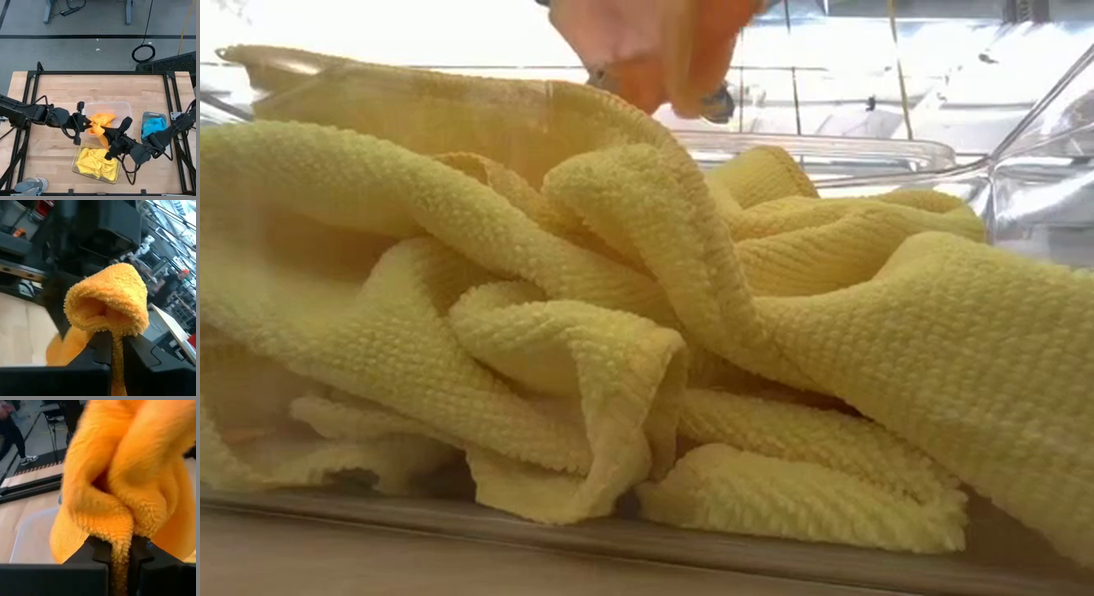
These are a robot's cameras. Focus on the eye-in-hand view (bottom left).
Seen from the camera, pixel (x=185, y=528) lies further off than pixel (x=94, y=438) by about 1.1 inches.
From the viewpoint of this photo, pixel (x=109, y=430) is 3.3 inches away.
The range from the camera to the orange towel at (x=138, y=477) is 3.2 inches.
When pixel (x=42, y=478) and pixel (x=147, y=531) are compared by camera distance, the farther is pixel (x=42, y=478).
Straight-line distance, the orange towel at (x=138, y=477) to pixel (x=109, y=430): 1.0 inches.
